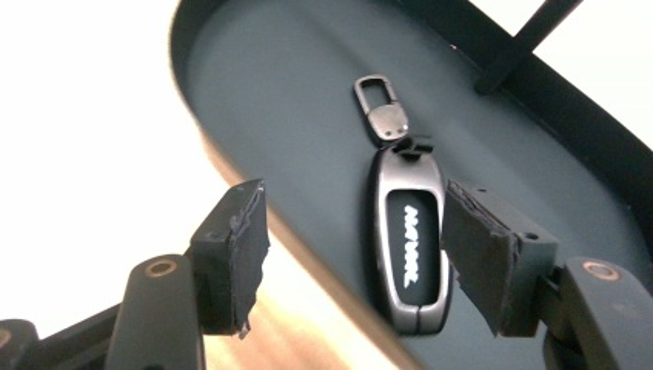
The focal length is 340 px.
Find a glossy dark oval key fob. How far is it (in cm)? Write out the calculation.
Position in the image: (408, 188)
Opposite edges: (404, 153), (418, 333)
Size in the image = sqrt((418 - 404)^2 + (333 - 153)^2) = 181 px
Actual size: about 8.3 cm
Distance from the camera = focal length * actual size / size in the image = 340 * 8.3 / 181 = 15.6 cm
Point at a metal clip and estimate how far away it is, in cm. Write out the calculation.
Position in the image: (387, 116)
Opposite edges: (366, 115), (397, 100)
Size in the image = sqrt((397 - 366)^2 + (115 - 100)^2) = 34 px
Actual size: about 2.0 cm
Distance from the camera = focal length * actual size / size in the image = 340 * 2.0 / 34 = 20.0 cm
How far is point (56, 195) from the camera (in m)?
0.16
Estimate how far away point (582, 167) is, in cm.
18.7
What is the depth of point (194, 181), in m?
0.17
